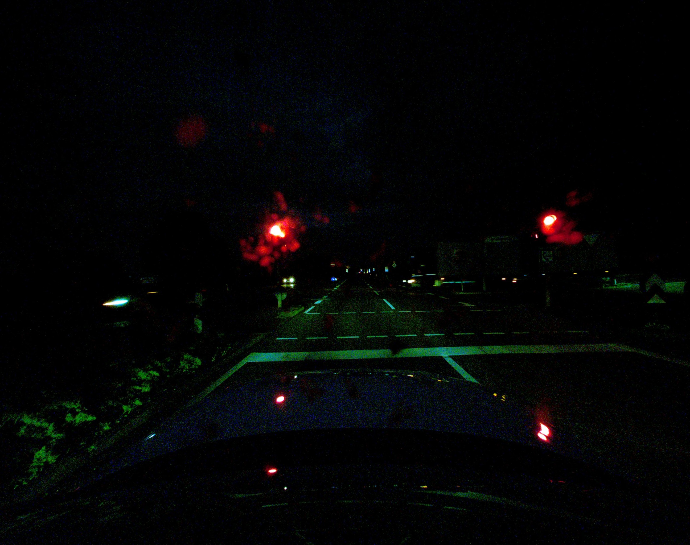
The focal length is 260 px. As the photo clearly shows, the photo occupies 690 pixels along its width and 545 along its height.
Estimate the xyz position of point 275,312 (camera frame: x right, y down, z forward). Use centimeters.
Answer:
(-281, 155, 971)

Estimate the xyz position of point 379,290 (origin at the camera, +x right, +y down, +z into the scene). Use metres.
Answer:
(2.50, 1.60, 21.76)

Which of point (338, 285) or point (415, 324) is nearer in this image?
point (415, 324)

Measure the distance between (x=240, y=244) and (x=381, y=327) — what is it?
32807 mm

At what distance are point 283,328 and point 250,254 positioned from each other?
31.3m

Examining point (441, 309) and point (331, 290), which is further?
point (331, 290)

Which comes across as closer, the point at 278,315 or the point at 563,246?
the point at 278,315

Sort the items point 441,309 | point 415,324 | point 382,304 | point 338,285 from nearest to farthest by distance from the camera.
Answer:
point 415,324 < point 441,309 < point 382,304 < point 338,285

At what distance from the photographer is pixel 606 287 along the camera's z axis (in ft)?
56.2

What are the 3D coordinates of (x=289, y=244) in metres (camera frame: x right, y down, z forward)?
(-2.55, -1.13, 10.99)

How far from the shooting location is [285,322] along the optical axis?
27.0 ft

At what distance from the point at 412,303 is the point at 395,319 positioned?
436 cm

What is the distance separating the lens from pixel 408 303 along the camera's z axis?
12.4 metres

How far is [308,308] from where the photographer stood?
36.9 ft

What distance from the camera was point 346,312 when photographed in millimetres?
10007

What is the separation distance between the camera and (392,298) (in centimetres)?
1516

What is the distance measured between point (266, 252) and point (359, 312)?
4.59 m

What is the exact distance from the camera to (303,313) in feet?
32.7

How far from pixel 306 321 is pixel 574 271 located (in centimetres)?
2556

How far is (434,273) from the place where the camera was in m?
21.8

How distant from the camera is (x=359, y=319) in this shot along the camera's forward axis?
8.37 metres

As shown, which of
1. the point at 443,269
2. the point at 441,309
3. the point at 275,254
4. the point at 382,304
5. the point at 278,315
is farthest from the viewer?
the point at 443,269

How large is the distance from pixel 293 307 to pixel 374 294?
27.9 ft
